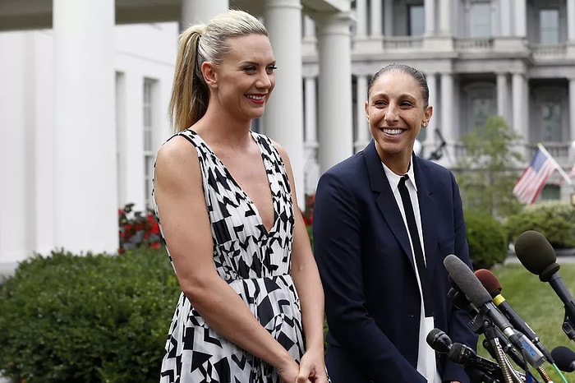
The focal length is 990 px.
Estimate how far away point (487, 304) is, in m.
2.74
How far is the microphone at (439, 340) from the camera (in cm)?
286.5
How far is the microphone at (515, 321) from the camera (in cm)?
279.5
